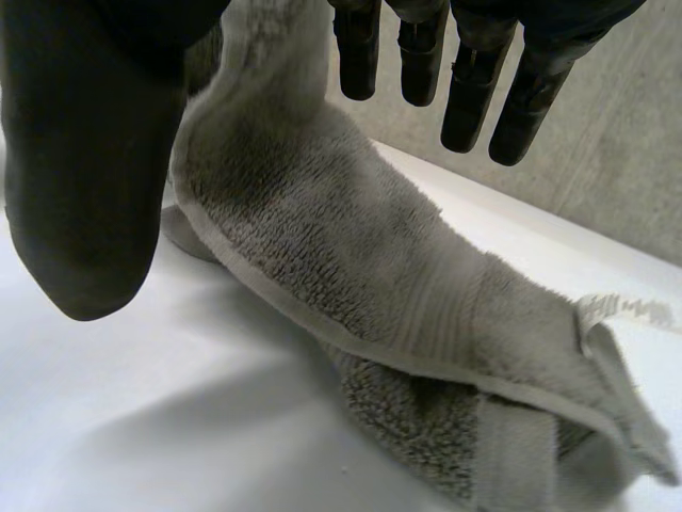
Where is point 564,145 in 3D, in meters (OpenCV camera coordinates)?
(0.326, -0.153, 0.599)

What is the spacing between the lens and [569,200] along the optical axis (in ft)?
1.989

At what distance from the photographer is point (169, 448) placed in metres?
0.213

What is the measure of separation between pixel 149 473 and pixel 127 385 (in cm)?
5.5

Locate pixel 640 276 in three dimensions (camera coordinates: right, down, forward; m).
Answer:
(0.357, 0.029, 0.489)

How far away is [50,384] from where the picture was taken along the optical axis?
0.228 meters

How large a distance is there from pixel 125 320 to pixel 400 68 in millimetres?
653

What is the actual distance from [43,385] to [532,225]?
1.801 ft

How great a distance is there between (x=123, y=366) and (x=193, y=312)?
2.28 inches

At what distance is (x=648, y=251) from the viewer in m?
0.553

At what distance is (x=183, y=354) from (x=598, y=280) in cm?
43.4

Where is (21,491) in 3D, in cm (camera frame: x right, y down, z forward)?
(-13.9, 10.6, 18.4)

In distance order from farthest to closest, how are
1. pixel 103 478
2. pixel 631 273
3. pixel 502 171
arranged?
pixel 502 171, pixel 631 273, pixel 103 478

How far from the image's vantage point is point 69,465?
19.7 centimetres

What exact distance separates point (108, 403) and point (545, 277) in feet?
1.340

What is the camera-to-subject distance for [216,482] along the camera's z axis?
0.666 ft

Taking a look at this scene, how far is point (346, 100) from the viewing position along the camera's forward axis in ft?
2.717

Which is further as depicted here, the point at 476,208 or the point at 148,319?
the point at 476,208

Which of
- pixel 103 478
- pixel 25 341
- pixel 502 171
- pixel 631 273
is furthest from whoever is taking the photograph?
pixel 502 171

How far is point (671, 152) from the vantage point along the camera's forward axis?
0.522m

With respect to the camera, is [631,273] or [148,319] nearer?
[148,319]

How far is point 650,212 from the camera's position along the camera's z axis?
54.7 centimetres

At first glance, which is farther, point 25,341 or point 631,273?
point 631,273
